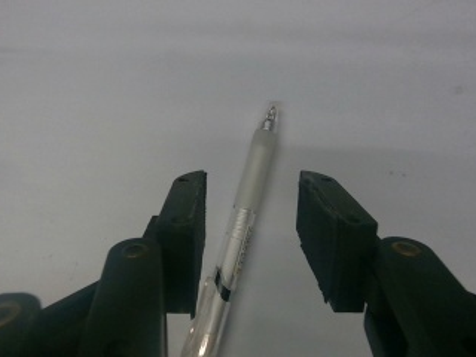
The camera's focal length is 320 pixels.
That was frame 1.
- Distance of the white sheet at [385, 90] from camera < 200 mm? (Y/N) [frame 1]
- Y
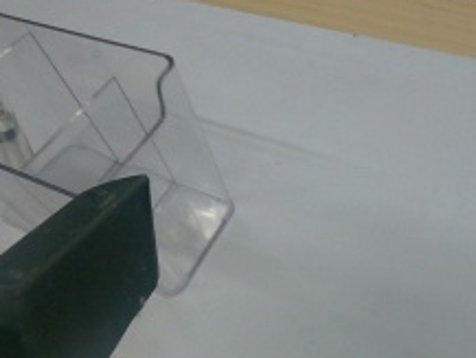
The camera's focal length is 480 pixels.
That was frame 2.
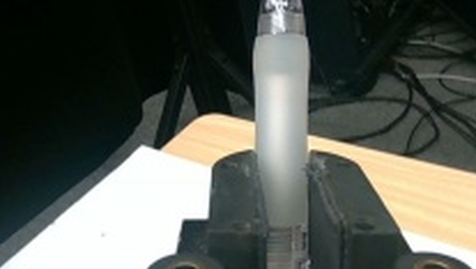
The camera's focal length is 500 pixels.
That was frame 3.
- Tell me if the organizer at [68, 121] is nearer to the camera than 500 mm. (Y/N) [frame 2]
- Y
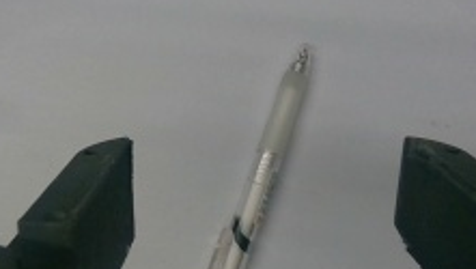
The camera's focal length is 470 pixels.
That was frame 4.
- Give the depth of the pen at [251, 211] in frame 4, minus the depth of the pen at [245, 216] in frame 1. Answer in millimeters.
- 43 mm
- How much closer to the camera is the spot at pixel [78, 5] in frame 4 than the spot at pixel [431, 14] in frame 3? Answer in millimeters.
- 1672 mm
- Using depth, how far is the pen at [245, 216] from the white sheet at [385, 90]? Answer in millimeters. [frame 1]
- 90 mm
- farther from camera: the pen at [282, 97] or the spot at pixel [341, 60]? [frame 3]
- The spot at pixel [341, 60]
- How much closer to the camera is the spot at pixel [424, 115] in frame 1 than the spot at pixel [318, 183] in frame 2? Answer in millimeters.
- 103 mm
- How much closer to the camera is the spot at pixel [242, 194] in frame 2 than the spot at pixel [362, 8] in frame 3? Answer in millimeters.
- 1270 mm
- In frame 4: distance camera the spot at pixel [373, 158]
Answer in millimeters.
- 199 mm
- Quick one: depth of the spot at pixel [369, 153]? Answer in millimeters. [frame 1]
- 154 mm
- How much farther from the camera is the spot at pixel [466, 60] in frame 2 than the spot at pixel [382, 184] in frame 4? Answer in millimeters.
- 91 mm
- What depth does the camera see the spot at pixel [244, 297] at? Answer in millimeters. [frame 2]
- 229 mm
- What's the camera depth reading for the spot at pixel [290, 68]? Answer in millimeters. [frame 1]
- 164 mm
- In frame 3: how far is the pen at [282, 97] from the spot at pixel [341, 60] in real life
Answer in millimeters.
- 1508 mm
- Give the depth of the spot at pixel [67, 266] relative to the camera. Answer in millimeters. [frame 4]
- 67 mm
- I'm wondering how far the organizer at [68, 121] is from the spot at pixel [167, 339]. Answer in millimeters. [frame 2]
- 119 mm
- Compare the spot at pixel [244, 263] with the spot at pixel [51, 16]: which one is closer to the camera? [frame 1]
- The spot at pixel [244, 263]
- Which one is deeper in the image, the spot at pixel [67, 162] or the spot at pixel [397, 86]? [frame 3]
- The spot at pixel [397, 86]
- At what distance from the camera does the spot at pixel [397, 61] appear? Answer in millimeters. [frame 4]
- 210 mm
